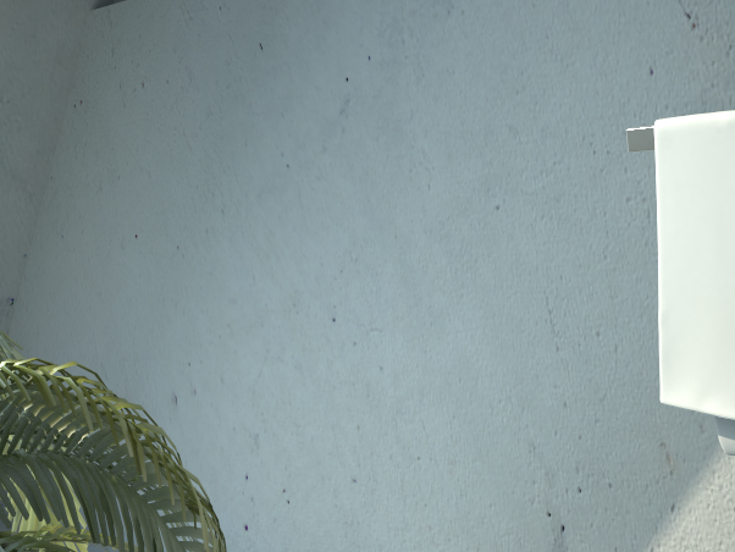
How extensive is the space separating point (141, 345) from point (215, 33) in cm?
73

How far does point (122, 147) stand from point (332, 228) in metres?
0.60

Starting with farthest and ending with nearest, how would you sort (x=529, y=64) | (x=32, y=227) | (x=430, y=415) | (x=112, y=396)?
1. (x=32, y=227)
2. (x=430, y=415)
3. (x=529, y=64)
4. (x=112, y=396)

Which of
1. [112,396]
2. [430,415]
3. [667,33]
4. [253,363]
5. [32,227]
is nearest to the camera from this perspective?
[112,396]

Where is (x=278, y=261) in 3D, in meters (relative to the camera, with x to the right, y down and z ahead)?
(-0.17, -0.03, 2.05)

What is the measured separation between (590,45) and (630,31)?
0.06 meters

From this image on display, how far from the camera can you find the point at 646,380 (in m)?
1.62

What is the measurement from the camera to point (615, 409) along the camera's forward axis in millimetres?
1656

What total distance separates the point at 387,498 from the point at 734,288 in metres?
0.89

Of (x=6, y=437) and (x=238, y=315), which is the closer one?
(x=6, y=437)

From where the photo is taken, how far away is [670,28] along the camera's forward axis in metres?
1.49

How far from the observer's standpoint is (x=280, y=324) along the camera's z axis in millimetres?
2081

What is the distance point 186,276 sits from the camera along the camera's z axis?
2232 mm

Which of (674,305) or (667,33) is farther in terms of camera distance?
(667,33)

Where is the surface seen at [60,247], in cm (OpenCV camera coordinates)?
(-72, -7, 250)

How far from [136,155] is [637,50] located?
1.14 metres

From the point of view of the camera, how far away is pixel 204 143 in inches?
83.5

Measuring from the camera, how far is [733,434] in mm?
1364

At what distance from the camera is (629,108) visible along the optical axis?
61.1 inches

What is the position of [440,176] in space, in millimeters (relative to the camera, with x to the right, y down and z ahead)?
(118, -163, 1779)

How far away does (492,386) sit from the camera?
1791mm

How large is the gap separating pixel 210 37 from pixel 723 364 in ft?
3.87
